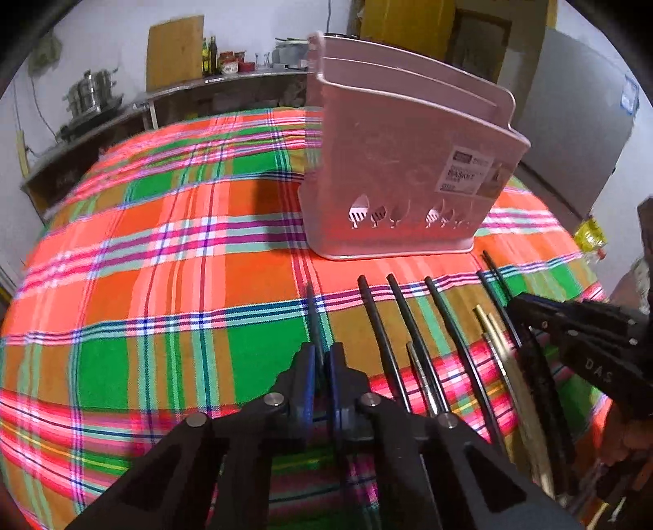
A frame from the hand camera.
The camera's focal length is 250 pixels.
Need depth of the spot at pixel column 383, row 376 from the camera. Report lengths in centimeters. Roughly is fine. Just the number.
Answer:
12
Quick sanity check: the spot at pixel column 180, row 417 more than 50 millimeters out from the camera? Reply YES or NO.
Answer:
YES
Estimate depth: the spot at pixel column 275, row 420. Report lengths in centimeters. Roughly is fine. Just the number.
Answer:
7
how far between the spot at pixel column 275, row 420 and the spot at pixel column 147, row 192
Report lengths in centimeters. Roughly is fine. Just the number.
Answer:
24
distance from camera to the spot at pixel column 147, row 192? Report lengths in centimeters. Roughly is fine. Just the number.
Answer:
19
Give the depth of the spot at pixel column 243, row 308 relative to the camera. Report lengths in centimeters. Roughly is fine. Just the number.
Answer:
14
